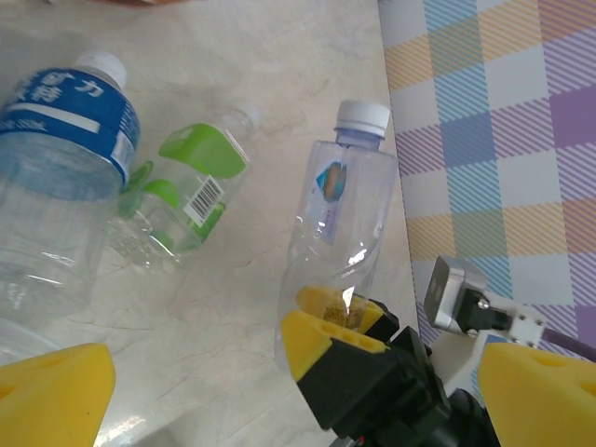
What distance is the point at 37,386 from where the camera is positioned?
0.069 metres

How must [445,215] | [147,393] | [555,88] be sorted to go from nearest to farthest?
[147,393] < [555,88] < [445,215]

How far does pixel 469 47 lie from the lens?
25.96 inches

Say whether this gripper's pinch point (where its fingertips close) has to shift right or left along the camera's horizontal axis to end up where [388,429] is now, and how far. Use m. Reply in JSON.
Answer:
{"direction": "right", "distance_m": 0.053}

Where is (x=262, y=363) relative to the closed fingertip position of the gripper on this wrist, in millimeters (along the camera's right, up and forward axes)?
(-30, -99, 259)

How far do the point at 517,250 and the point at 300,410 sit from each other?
49.0 cm

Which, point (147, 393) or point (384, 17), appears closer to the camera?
point (147, 393)

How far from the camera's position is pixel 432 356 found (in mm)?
248

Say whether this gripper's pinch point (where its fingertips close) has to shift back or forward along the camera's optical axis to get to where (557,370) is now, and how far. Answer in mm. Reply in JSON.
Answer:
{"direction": "back", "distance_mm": 19}

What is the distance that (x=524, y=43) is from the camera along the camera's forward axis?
611 millimetres

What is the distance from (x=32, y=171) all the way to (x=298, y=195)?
0.970 ft

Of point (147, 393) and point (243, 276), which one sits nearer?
point (147, 393)

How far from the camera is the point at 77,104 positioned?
0.180m

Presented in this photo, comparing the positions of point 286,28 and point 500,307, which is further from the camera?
point 286,28

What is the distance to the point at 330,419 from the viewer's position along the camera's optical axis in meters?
0.213

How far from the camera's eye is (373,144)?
22.8 centimetres

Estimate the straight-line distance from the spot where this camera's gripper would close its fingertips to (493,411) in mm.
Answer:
50

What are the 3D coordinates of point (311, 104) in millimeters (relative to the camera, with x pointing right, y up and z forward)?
(24, 154, 470)

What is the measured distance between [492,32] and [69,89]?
70.3 centimetres

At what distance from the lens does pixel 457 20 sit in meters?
0.666

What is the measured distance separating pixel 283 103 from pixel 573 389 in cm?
39.7

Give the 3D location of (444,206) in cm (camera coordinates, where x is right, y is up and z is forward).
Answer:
(29.6, 3.6, 70.9)

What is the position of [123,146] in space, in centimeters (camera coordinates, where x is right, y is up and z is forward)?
(-9.1, 4.2, 19.5)

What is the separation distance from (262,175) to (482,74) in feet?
1.680

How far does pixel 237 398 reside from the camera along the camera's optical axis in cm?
32.2

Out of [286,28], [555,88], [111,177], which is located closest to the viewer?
[111,177]

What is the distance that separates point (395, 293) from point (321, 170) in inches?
18.18
